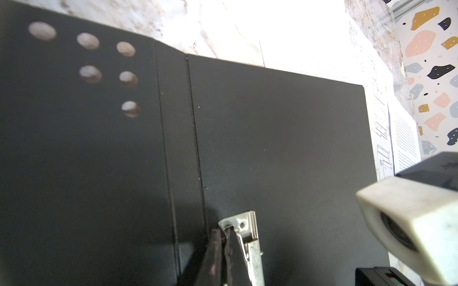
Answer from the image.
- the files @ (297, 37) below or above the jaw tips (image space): Above.
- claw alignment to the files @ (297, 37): Right by 8.4 centimeters, then up by 11.4 centimeters.
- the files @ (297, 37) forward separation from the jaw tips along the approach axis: 15.3 centimeters.
